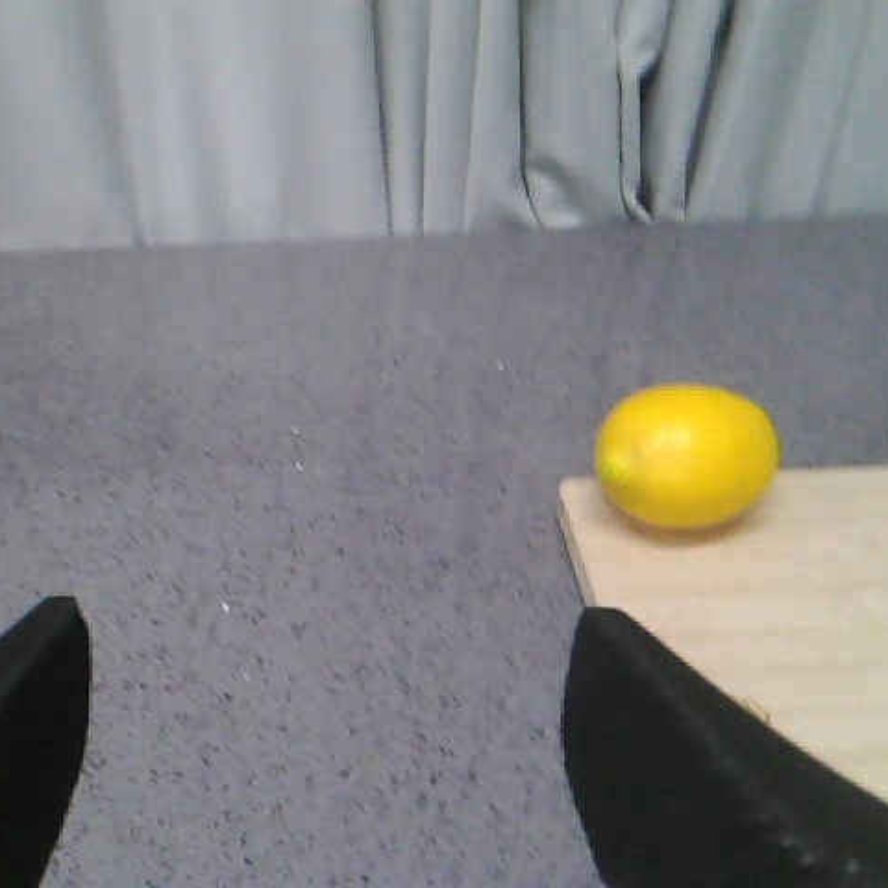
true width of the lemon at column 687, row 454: 7.6 centimeters
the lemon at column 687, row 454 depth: 38.4 centimeters
